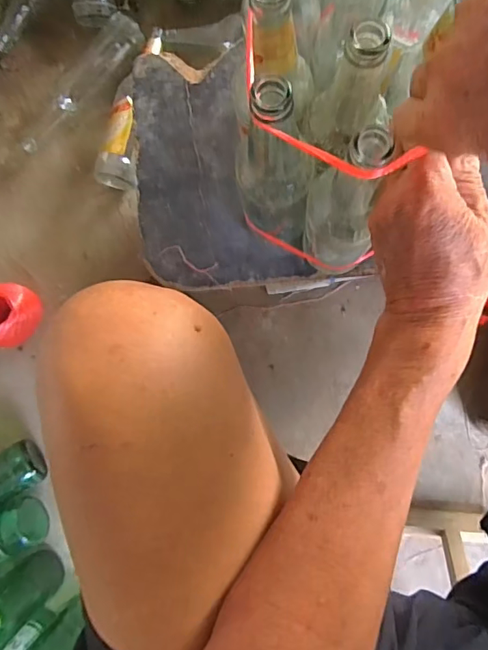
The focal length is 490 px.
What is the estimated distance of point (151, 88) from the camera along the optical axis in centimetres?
58.6

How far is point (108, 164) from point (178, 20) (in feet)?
1.095

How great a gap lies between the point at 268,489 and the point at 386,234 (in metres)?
0.177

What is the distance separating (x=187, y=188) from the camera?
0.569m

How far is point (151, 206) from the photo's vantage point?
570 mm

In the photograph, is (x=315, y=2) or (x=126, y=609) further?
(x=315, y=2)

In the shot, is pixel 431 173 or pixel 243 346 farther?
pixel 243 346

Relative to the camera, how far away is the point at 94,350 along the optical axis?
0.244 meters

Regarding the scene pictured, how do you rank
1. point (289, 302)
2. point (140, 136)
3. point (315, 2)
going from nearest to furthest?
point (315, 2) → point (140, 136) → point (289, 302)

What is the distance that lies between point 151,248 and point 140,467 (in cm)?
36.0

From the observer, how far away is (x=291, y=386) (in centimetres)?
77.7

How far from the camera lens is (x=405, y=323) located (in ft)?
1.031

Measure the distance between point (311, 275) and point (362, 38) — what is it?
281 millimetres

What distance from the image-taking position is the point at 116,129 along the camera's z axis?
77.2 cm

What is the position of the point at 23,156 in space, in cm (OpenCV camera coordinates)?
(-38.4, -29.4, 85.8)

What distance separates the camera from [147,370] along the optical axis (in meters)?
0.247

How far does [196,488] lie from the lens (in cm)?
26.0

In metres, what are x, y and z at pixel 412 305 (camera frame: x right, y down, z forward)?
(0.108, -0.012, 0.311)

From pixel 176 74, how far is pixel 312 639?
1.883ft

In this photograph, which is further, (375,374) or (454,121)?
(375,374)

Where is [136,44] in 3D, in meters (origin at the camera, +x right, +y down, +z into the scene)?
(-0.183, -0.479, 0.816)

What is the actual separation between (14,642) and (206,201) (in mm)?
641

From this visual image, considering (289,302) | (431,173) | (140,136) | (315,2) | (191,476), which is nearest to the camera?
(191,476)
